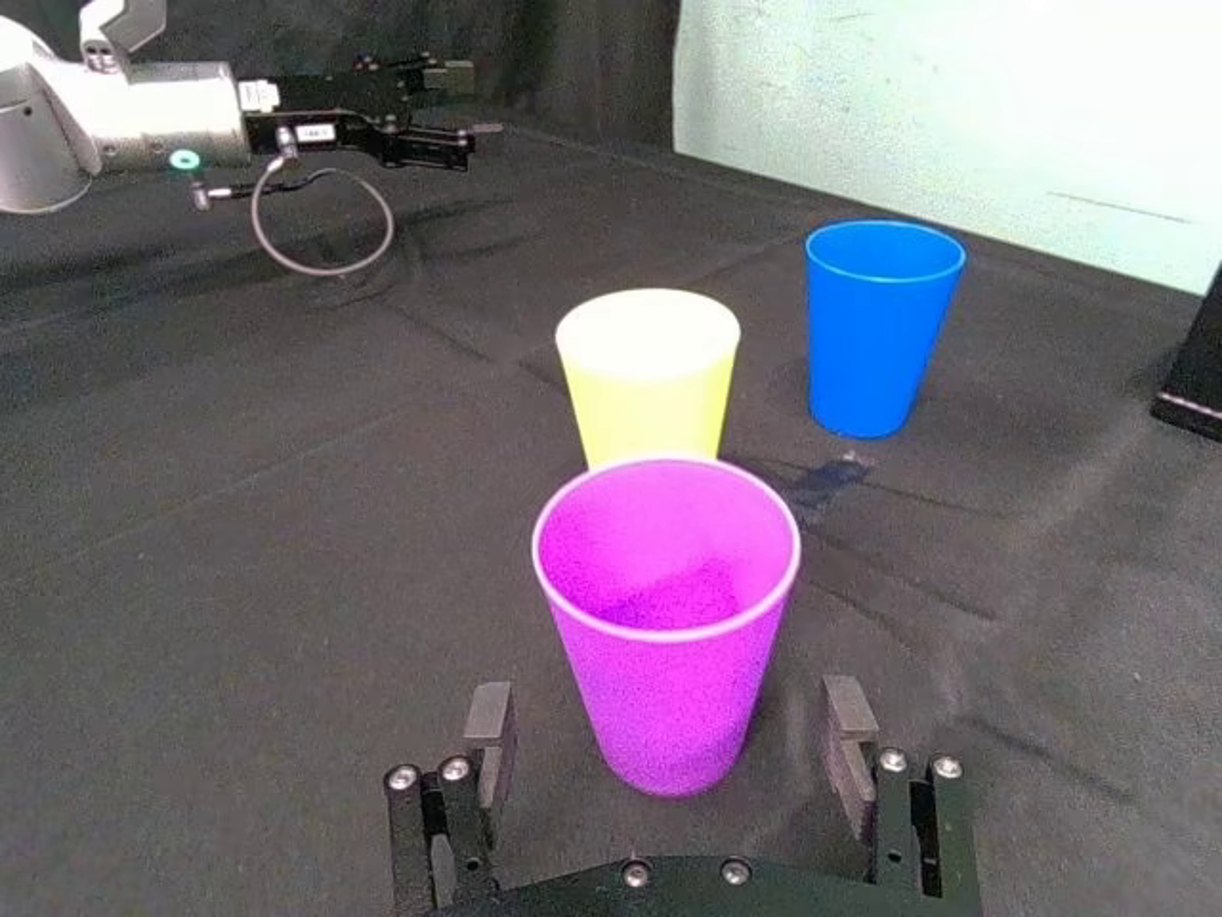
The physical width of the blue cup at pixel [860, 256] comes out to 2.1 inches.
